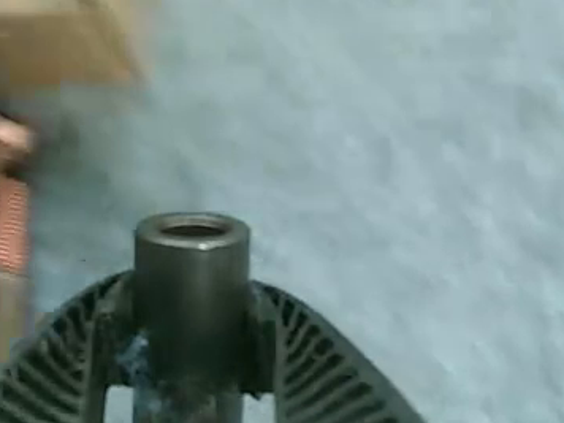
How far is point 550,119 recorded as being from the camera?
204mm

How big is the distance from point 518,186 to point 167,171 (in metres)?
0.098

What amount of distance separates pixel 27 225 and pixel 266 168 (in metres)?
0.071

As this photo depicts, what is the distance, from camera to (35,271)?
200 mm

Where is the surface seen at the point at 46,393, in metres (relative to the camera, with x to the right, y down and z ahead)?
(-0.031, 0.024, 0.095)

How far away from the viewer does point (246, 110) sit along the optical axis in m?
0.207

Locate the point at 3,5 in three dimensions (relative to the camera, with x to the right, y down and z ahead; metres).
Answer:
(-0.086, -0.064, 0.213)

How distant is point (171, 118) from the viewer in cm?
20.7

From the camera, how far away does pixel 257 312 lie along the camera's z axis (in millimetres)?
116

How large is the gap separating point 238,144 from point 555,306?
0.311ft

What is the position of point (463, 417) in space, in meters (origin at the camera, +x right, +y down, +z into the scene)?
(0.046, 0.052, 0.190)

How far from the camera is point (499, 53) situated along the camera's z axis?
0.681ft

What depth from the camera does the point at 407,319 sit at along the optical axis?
7.68 inches

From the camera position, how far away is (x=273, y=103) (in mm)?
207

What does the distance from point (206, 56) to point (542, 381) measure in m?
0.127

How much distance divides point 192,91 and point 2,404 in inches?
5.26

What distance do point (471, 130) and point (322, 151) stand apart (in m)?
0.042

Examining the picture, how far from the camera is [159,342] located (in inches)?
4.45
